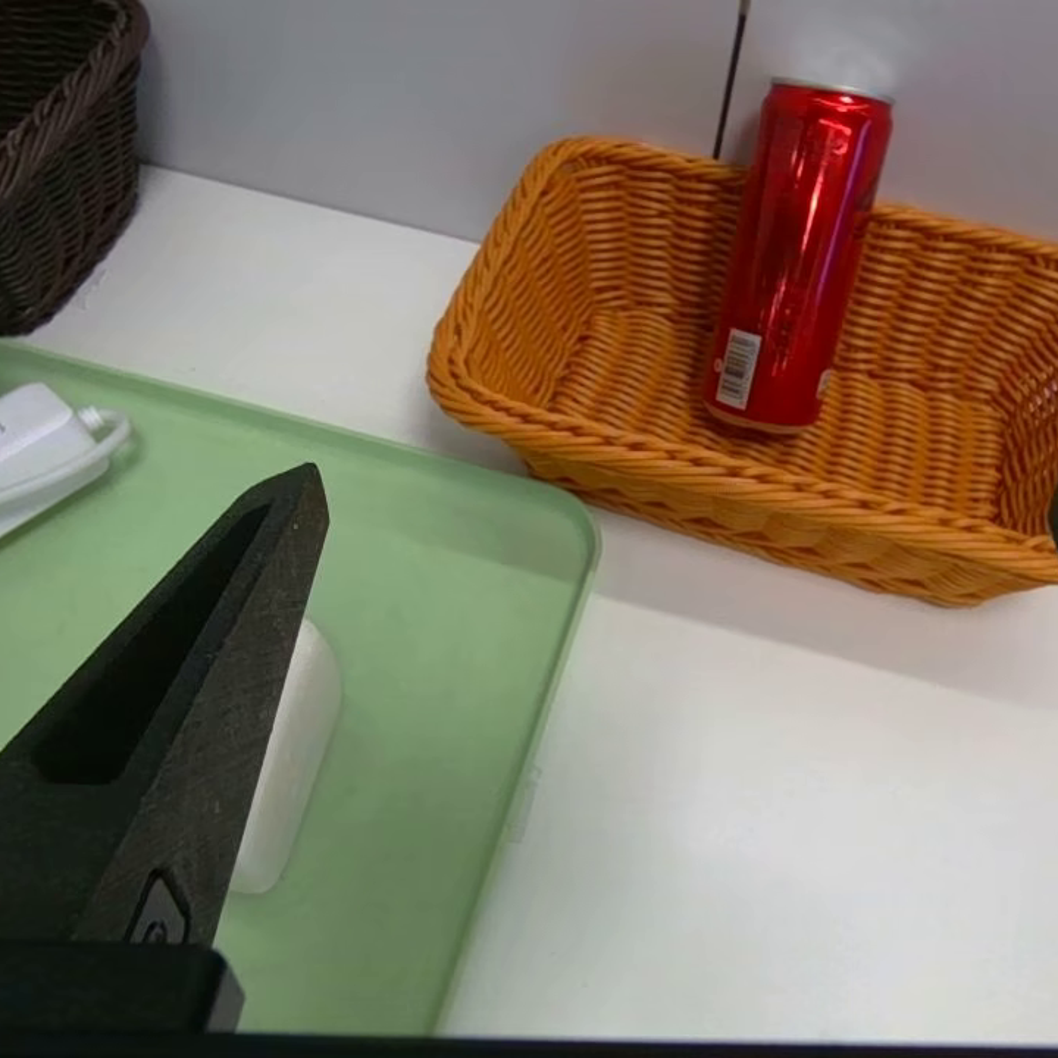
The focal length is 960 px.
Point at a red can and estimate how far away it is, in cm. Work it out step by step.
Pixel: (826, 122)
Endpoints: (759, 427), (833, 87)
Size in pixels = √((833 - 759)² + (427 - 87)²) = 348 px
Physical size ≈ 14.6 cm
Distance = focal length × physical size / size in pixels = 960 × 14.6 / 348 = 40.3 cm
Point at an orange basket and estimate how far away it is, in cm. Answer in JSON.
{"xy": [997, 369], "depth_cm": 48.7}
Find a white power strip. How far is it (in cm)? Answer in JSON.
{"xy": [24, 435], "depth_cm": 41.0}
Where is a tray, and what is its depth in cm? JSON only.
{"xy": [460, 541], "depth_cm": 43.6}
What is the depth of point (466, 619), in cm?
41.3
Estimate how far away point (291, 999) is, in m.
0.32
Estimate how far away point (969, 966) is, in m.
0.35
